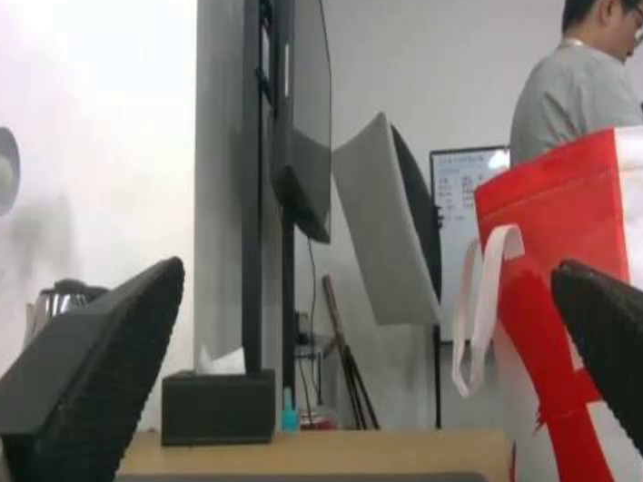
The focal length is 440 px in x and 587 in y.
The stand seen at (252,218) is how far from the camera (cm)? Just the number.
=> 106.7
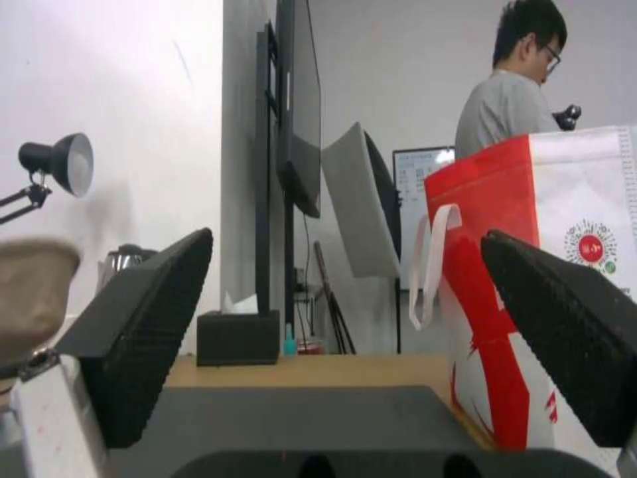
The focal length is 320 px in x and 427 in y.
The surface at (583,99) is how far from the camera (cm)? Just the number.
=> 279.0
